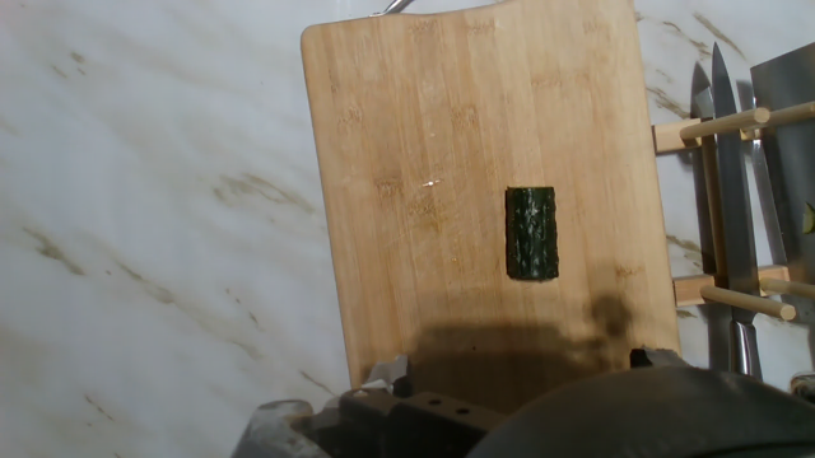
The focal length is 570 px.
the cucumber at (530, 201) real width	3.3 cm
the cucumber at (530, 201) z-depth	37.9 cm
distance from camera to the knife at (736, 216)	39.2 cm
